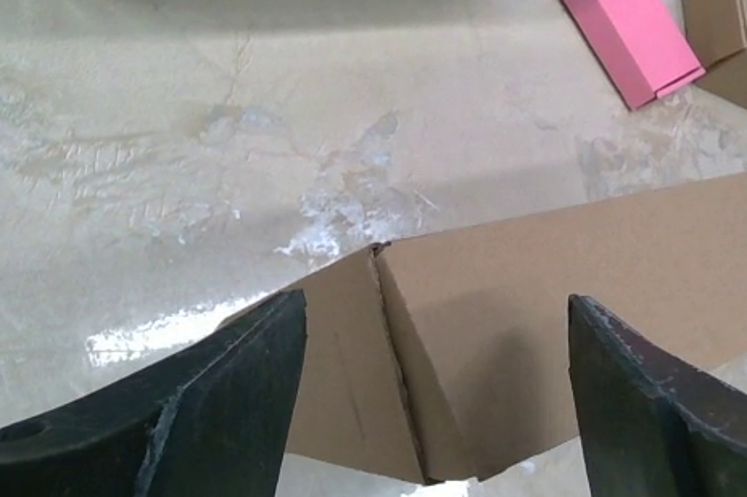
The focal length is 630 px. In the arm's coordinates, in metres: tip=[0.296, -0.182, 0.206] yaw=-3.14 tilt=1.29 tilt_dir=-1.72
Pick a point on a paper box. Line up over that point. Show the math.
Paper box: pixel (435, 378)
Where the gripper would land: (430, 308)
Offset right in the image ~ 0.002 m
Offset up in the image ~ -0.016 m
Image right, in the arm's axes = (cos(yaw), sin(yaw)) = (cos(-3.14), sin(-3.14)) = (-1.000, -0.002)
Image up, in the arm's axes = (-sin(yaw), cos(yaw)) = (0.002, -1.000)
Move = offset right * image right + offset up * image up = 0.002 * (-1.000, -0.002) + (-0.016) * (0.002, -1.000) = (-0.002, 0.016) m
Target = tip + move = (0.296, -0.182) + (-0.002, 0.016) = (0.294, -0.166) m
Length of the move = sqrt((-0.002)**2 + 0.016**2) = 0.016 m
Lined up before moving (within 0.02 m)? 0.016 < 0.02, so yes
